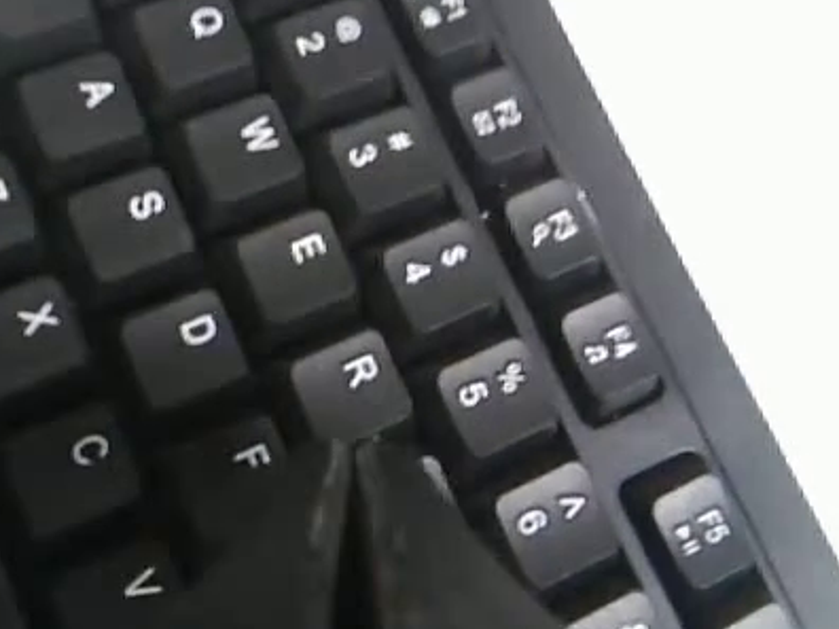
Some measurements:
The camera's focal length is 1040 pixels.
the keyboard at pixel (119, 159) distance to camera	6 inches.
the keyboard at pixel (119, 159) left/right of gripper	Left.
Wrist image vertical direction from the tool axis for the keyboard at pixel (119, 159)	Up.
